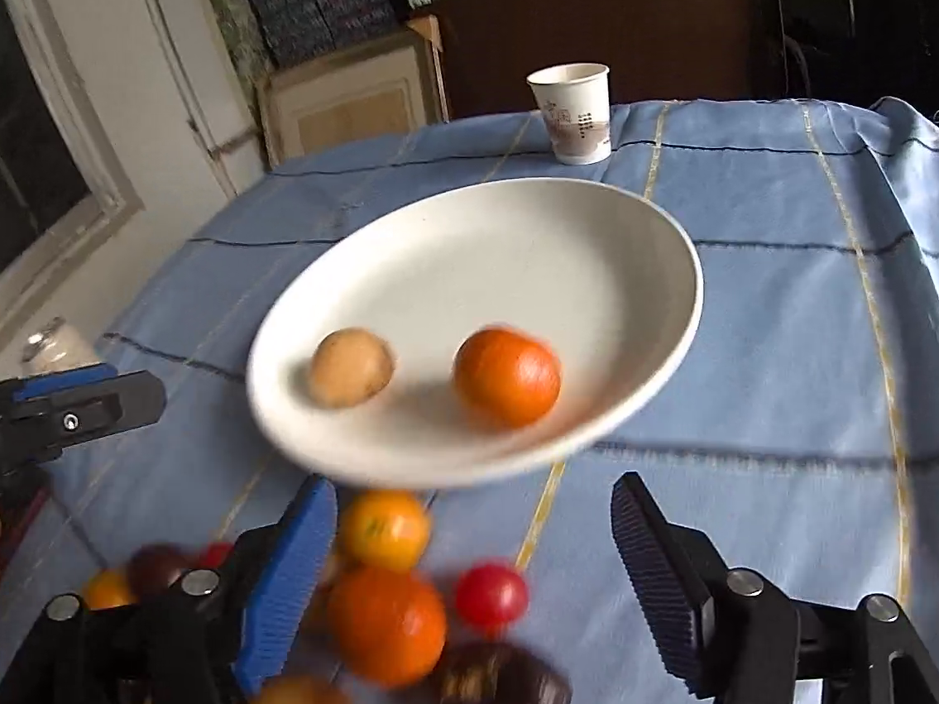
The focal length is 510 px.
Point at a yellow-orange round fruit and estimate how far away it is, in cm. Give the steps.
Location: (506, 375)
Endpoints: (457, 351), (555, 400)
Apparent span = sqrt((555 - 457)^2 + (400 - 351)^2) = 110 px
Physical span ≈ 4.6 cm
Depth = focal length * physical span / apparent span = 510 * 4.6 / 110 = 21.3 cm
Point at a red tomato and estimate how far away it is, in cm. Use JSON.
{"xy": [493, 591], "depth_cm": 16.5}
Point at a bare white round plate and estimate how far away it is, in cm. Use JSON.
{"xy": [576, 263], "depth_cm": 31.7}
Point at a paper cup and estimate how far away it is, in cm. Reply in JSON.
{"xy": [571, 95], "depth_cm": 39.1}
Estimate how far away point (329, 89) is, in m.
1.31
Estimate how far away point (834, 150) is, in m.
0.36
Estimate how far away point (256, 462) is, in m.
0.27
